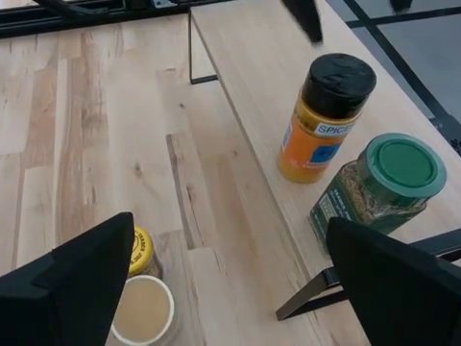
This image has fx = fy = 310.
Operator: Tell me the distance from the camera to the lid @ (x=400, y=167).
Robot: 17.7 centimetres
Operator: How wide do my fingers need to spread to hold the lid @ (x=400, y=167)?
Robot: 4.3 centimetres
Operator: Camera distance of the dark-lidded jar @ (x=381, y=187)?
Robot: 17.7 centimetres
Operator: Roughly how far is the dark-lidded jar @ (x=381, y=187) from the lid @ (x=400, y=167) in the actual scene?
Robot: 1.6 centimetres
